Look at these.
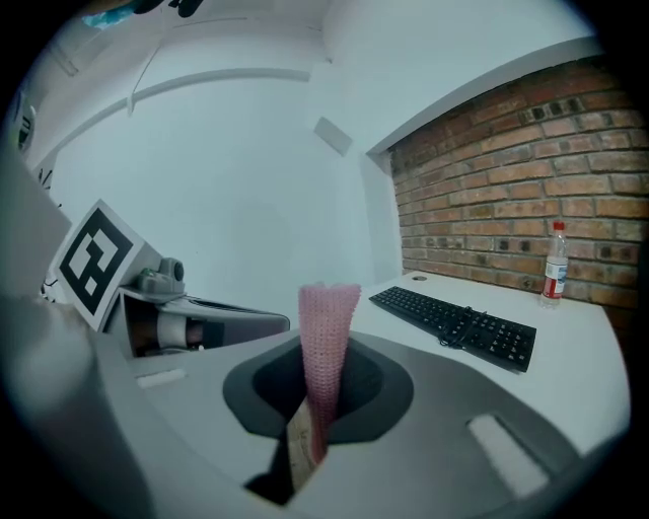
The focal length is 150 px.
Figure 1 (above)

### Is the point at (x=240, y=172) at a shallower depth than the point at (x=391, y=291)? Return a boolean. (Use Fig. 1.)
false

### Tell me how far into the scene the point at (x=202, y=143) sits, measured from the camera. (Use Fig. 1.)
0.554 metres

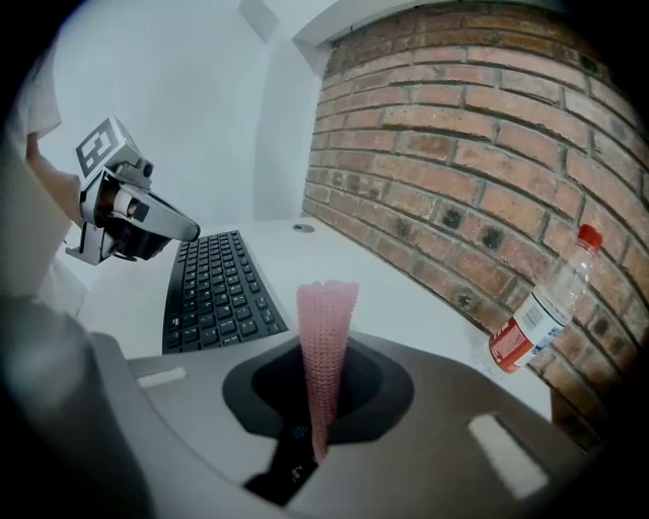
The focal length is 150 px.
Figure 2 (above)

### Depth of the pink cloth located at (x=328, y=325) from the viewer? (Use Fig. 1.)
0.070 metres

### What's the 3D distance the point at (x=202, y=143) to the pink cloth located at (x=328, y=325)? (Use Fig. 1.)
1.005 metres

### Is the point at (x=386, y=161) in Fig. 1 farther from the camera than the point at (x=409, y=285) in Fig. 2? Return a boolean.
true

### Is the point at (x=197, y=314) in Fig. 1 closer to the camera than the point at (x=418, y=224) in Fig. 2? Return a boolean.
true

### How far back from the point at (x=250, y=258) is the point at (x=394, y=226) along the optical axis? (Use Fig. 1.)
0.130 metres

